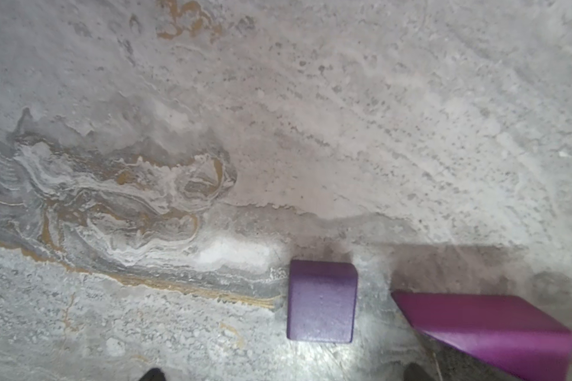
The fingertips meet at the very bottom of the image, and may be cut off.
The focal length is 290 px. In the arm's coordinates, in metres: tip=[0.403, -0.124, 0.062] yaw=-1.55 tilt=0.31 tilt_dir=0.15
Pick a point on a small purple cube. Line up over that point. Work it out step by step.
Small purple cube: at (322, 302)
Spot straight below the gripper: (288, 327)
Offset right in the picture ≈ 0.014 m
Offset up in the picture ≈ 0.011 m
Picture right, in the arm's axes = (cos(yaw), sin(yaw)) = (cos(-1.55), sin(-1.55)) = (0.021, -1.000)
Picture up, in the arm's axes = (-sin(yaw), cos(yaw)) = (1.000, 0.021)
Move = offset right × picture right + offset up × picture up = 0.014 × (0.021, -1.000) + 0.011 × (1.000, 0.021) = (0.011, -0.014) m
Target = tip + move = (0.403, -0.124) + (0.011, -0.014) = (0.414, -0.138) m
Distance to move = √(0.011² + (-0.014)²) = 0.018 m
Lined up to begin with (within 0.02 m)? 0.018 < 0.02, so yes
